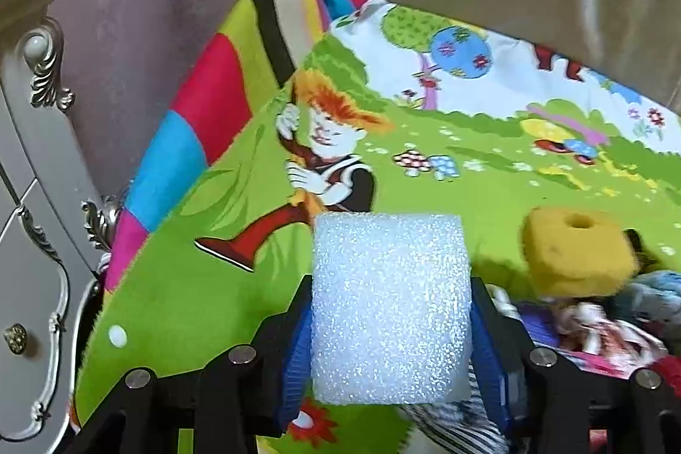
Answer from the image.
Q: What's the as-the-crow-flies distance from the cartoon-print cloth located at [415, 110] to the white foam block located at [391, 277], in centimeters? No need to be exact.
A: 35 cm.
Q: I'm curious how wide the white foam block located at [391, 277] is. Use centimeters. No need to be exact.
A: 5 cm.
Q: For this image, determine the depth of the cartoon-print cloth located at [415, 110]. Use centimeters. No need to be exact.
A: 44 cm.
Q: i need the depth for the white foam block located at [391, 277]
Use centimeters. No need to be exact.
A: 11 cm.
